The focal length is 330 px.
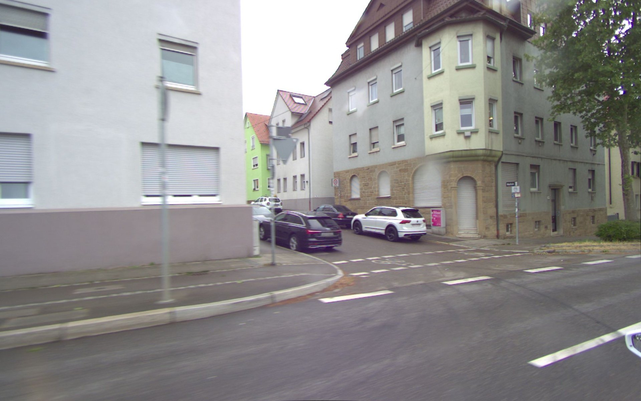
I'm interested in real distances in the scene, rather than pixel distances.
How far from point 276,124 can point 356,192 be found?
16.4 m

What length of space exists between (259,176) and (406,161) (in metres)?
24.3

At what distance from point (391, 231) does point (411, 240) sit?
1.05 metres

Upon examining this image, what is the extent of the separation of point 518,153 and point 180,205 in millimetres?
19150

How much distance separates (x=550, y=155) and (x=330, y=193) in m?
17.3

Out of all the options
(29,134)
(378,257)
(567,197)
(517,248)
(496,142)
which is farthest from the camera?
(567,197)

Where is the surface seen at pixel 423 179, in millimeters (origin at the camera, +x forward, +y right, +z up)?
(19633, 5995, 1358)

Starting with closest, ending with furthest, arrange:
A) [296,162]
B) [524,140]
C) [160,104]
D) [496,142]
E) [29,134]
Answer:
1. [160,104]
2. [29,134]
3. [496,142]
4. [524,140]
5. [296,162]

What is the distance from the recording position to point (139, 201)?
8971 millimetres

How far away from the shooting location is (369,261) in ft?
32.1

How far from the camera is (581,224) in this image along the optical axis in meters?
24.5

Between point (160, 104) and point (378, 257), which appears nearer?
point (160, 104)

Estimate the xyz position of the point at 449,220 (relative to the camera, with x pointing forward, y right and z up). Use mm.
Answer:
(17937, 6913, -911)

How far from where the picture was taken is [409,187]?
20408 mm

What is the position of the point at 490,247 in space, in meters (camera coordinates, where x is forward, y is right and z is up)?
(13.61, 6.95, -1.78)

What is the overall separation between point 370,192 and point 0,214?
1929cm

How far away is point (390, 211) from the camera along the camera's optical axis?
16.3 meters

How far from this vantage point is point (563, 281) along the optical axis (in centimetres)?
683

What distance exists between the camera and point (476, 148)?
56.1 feet

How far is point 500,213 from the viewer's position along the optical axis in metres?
18.6

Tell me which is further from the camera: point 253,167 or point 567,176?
point 253,167

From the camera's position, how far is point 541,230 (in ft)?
69.7
